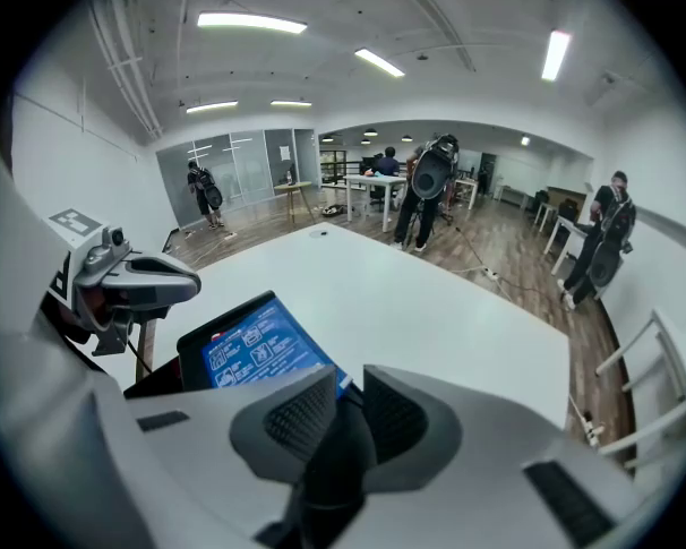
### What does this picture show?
A fisheye view from a gripper over a white table in a bright office-like room, with several people standing and sitting in the background.

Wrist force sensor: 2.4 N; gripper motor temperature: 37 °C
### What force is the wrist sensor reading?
2.4 N

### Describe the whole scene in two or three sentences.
A gripper's two dark-padded fingers are at the bottom of a wide fisheye view, in front of a white table with a blue printed item in or on something dark at its left. Beyond the table is a room with a wood-look floor, white walls, glass partitions and more tables. Several people are in the room, some of them wearing bulky dark gear.

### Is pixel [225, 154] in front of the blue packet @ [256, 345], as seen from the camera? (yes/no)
no

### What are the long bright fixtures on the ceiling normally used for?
Lighting the room

